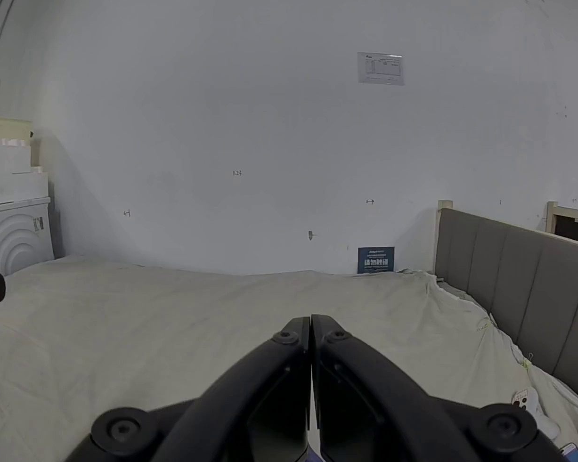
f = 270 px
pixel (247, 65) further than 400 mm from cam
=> yes
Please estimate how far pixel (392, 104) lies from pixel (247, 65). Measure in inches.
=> 28.1 in
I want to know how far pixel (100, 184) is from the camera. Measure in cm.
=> 128.6 cm
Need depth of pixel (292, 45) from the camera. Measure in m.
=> 1.061 m
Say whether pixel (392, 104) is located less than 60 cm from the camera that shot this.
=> no
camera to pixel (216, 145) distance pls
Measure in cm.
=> 118.6 cm
